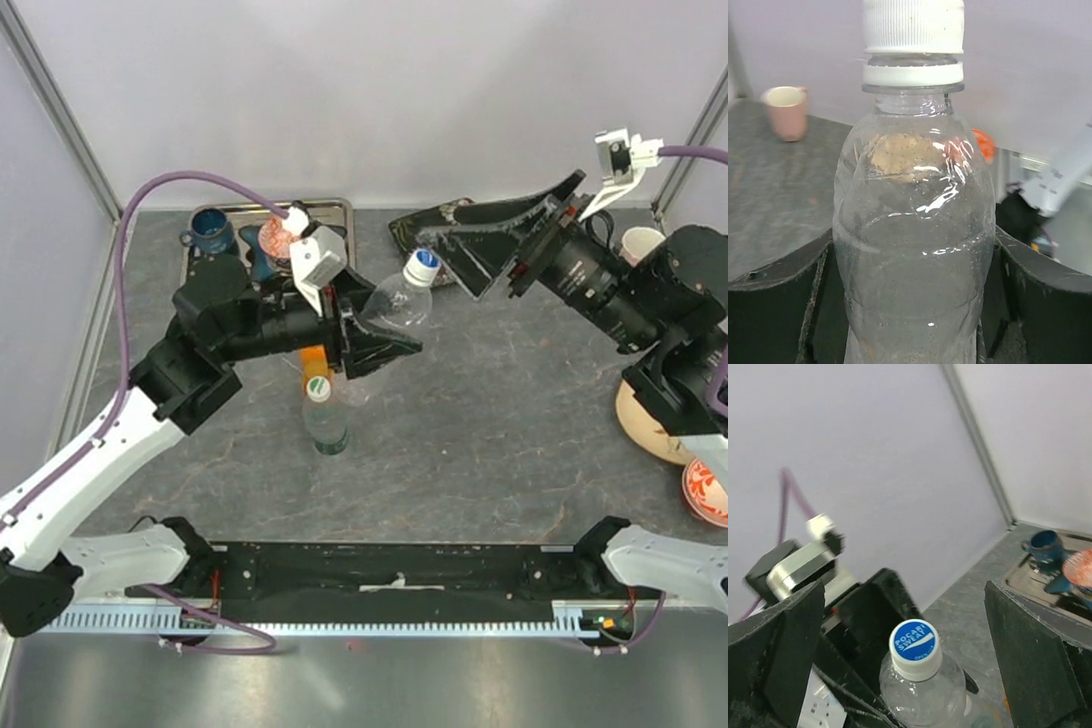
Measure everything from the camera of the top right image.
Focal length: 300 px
Straight-line range from the fingertips to the cap @ (913, 26): 9.4 cm.
